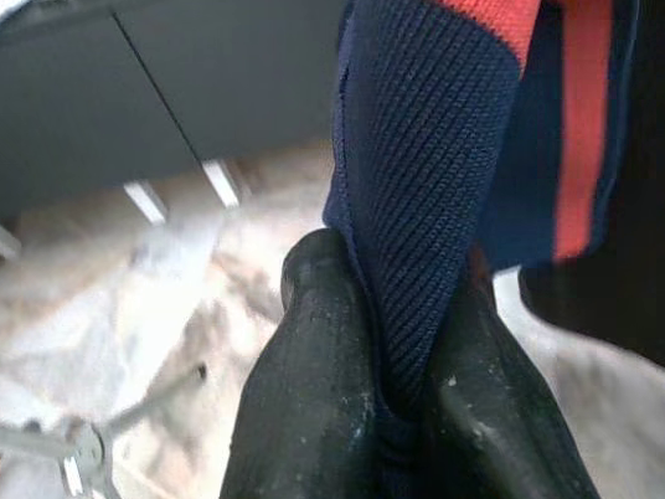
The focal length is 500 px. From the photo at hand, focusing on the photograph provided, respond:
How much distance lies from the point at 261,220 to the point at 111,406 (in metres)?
0.480

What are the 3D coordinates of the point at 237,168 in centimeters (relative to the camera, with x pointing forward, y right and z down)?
(118.6, -22.8, -19.4)

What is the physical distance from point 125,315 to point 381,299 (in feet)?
3.580

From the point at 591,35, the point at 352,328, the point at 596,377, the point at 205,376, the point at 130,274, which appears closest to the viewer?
the point at 352,328

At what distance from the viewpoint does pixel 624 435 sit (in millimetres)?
722

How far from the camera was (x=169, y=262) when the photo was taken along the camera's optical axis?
3.638ft

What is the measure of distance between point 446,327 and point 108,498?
2.114ft

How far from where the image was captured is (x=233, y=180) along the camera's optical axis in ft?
3.683

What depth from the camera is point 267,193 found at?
116.9cm

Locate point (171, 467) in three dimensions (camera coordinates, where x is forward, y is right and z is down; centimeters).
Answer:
(84.2, -27.2, 36.9)

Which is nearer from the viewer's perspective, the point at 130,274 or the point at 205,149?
the point at 205,149

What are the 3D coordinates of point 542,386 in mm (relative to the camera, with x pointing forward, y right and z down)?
(61, 26, 17)

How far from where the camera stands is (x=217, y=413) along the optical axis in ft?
2.884

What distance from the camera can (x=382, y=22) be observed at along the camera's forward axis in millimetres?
59

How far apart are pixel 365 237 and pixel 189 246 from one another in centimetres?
111.0

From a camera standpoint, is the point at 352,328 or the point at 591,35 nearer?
the point at 352,328

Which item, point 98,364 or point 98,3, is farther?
point 98,364

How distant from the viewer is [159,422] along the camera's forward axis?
0.894 metres

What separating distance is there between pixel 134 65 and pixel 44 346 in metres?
0.645

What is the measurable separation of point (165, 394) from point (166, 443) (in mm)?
148

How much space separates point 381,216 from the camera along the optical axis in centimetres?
6.3

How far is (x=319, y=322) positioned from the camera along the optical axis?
62 mm

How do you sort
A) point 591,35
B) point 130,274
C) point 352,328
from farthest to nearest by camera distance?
point 130,274
point 591,35
point 352,328
